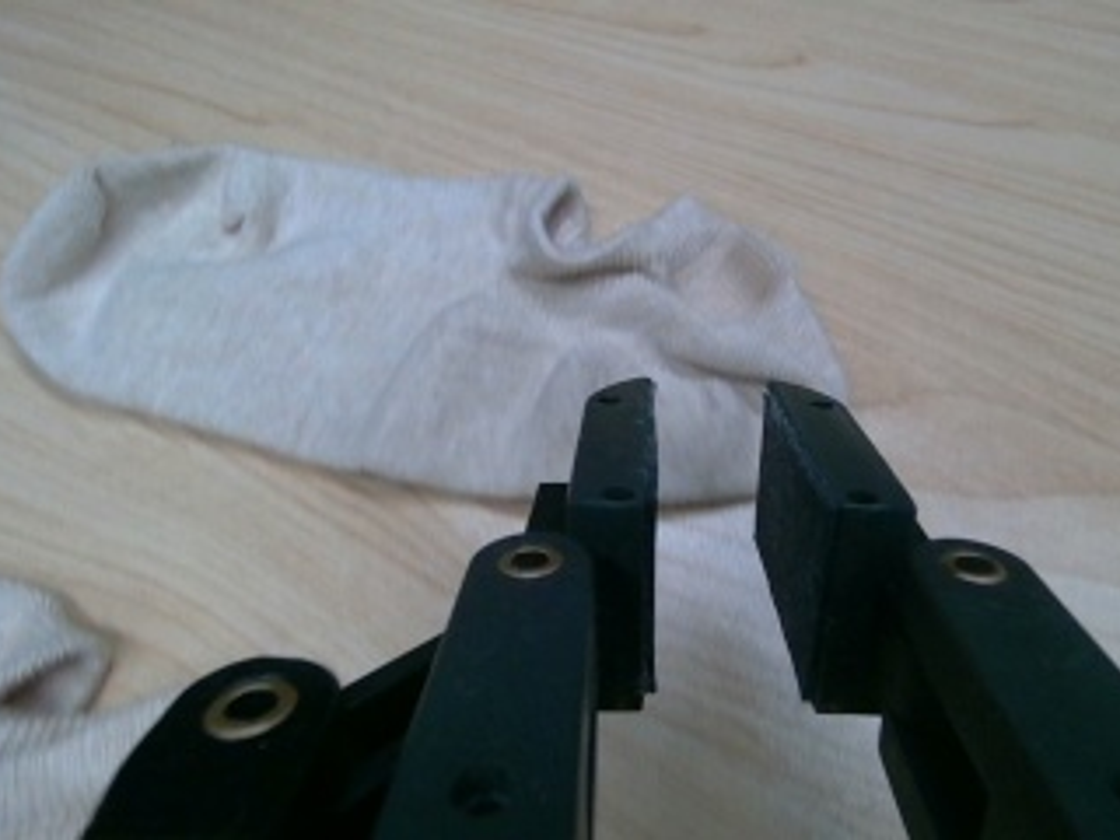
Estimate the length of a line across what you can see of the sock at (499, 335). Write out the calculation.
Actual size: about 18.7 cm
Opposite edges: (0, 286), (836, 368)
Apparent size = sqrt((836 - 0)^2 + (368 - 286)^2) = 840 px
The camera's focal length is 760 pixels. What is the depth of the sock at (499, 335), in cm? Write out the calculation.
Distance = focal length * actual size / apparent size = 760 * 18.7 / 840 = 16.9 cm
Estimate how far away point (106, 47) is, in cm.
22.8
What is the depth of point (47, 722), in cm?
12.1
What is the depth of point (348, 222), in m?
0.182
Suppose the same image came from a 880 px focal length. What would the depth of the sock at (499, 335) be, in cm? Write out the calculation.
Distance = focal length * actual size / apparent size = 880 * 18.7 / 840 = 19.6 cm
